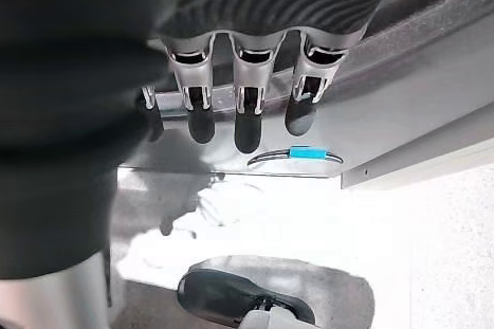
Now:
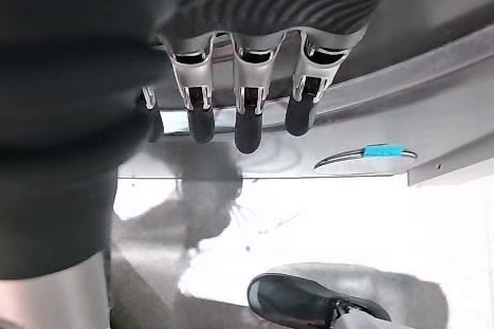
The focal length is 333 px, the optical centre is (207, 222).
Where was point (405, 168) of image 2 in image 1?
[338, 171]
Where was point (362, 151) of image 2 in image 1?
[287, 152]
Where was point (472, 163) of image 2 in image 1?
[394, 169]
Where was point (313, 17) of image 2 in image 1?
on the gripper
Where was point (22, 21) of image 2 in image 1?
on the gripper
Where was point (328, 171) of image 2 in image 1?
[264, 168]
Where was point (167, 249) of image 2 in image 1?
hidden
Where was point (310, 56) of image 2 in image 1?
on the gripper
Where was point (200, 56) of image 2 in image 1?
on the gripper
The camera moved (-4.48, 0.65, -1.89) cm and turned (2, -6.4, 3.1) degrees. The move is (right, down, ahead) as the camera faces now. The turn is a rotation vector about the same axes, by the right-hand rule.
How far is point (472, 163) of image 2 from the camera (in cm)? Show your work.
In image 1: (394, 169)
Lens distortion: small
Corrected for the turn = (394, 169) rotated by (-2, 6.4, -3.1) degrees = (442, 166)
Parallax in x = 442 − 472 = -30 px
Pixels from centre = 442 − 207 = 235 px
Depth = (focal length × move right − pixels from centre × move ahead) ÷ parallax = (333 × (-4.48) − 235 × (-1.89)) ÷ (-30) = (-1491.84 − (-444.15)) ÷ (-30) = -1047.69 ÷ (-30) = 34.9 cm
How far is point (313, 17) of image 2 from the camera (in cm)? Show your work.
In image 1: it moves with the camera, so can't triangulate
Depth by eye ≈ 7.4 cm
